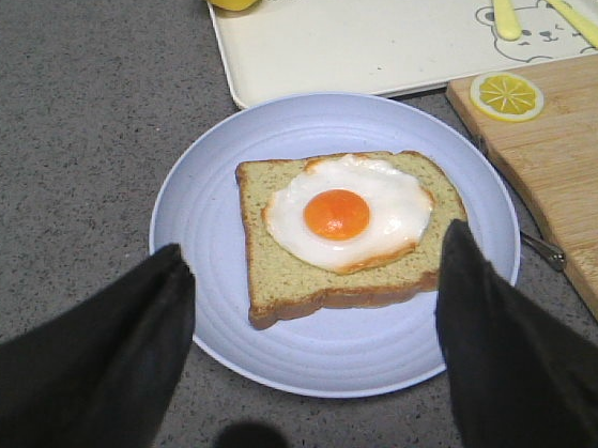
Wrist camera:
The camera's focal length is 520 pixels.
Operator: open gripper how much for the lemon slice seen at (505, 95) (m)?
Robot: About 0.058 m
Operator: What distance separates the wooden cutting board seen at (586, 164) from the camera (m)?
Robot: About 0.374 m
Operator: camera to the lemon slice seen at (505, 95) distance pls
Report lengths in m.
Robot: About 0.417 m
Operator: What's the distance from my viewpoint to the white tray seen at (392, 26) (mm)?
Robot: About 513 mm
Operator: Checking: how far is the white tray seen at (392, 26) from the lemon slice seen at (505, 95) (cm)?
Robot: About 14.7 cm
